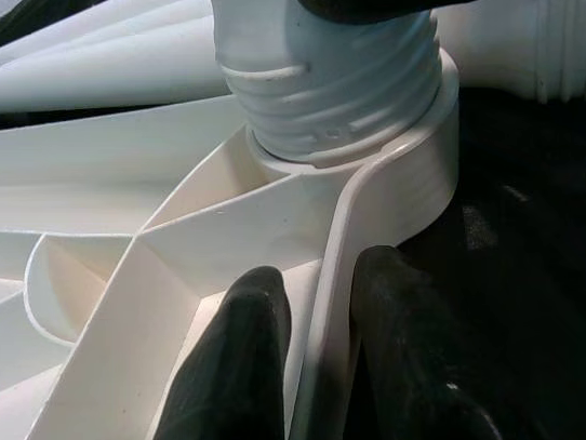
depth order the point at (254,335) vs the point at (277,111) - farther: The point at (277,111)
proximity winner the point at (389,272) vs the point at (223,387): The point at (223,387)
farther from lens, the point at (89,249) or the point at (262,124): The point at (89,249)
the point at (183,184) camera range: 15.1 cm
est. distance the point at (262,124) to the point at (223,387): 7.7 cm
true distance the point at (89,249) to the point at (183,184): 4.3 cm
